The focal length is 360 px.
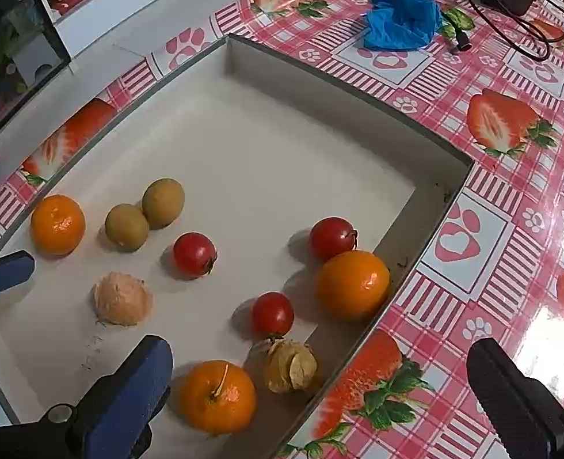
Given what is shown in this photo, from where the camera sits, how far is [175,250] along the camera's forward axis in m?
0.19

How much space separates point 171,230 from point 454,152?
177mm

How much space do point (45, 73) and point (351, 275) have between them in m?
1.53

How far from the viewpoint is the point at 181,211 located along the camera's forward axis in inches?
8.55

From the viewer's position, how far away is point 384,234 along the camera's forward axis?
202mm

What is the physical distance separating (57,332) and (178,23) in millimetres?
1433

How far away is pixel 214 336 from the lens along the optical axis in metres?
0.18

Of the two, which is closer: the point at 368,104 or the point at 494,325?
the point at 494,325

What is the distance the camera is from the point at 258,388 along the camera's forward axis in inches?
6.60

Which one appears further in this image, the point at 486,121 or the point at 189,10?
the point at 189,10

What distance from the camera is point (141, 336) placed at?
7.21 inches

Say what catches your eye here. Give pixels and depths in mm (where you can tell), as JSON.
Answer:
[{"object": "husked physalis", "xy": [291, 364], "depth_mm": 149}, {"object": "pink strawberry-print tablecloth", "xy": [515, 188], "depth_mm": 211}, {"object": "crumpled blue glove", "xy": [400, 15], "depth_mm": 295}, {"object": "shallow white tray", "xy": [434, 211]}]

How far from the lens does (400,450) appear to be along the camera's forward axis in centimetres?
14.9

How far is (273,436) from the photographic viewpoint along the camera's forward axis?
0.16 m

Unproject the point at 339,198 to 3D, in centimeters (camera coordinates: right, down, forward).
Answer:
(3.5, -1.9, 21.4)

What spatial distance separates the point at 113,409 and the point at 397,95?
10.69 inches

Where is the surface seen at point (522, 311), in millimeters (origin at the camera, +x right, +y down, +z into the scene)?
(143, 49, 174)
